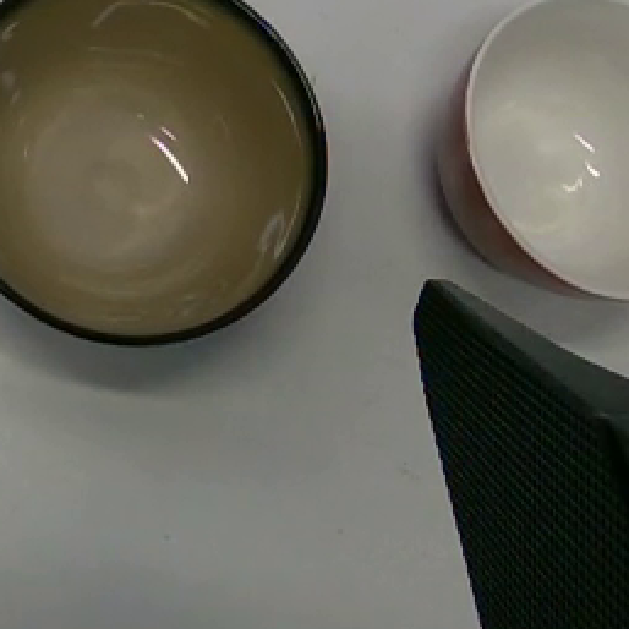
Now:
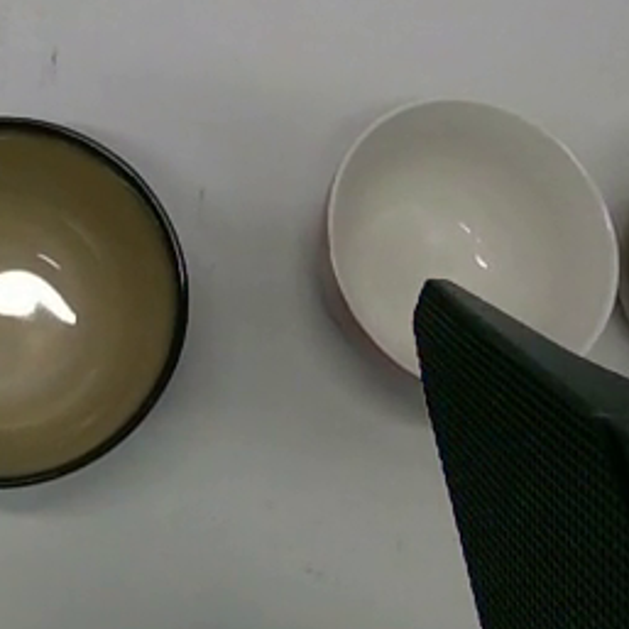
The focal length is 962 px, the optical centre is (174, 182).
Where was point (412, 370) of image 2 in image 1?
[545, 266]
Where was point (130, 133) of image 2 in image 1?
hidden
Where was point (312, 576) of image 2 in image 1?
[409, 476]
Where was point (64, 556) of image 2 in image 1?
[163, 437]
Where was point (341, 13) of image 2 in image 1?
out of view
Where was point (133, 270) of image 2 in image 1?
[263, 141]
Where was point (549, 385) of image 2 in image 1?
on the gripper
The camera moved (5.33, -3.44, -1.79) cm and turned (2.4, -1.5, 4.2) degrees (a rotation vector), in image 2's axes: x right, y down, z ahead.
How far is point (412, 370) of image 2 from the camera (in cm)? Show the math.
Same point in image 1: (545, 266)
Lens distortion: small
With the camera's turn undone = (545, 266) rotated by (-2.4, 1.5, -4.2) degrees = (583, 279)
Shift in x = 583 - 412 = 171 px
Pixels from centre = 583 - 174 = 409 px
Depth = (focal length * move right - pixels from centre * move ahead) / shift = (962 * 5.33 - 409 * (-1.79)) / 171 = (5127.46 - (-732.11)) / 171 = 5859.57 / 171 = 34.3 cm
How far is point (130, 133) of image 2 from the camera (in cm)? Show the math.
Same point in image 1: hidden, so can't triangulate
Depth by eye ≈ 41.0 cm
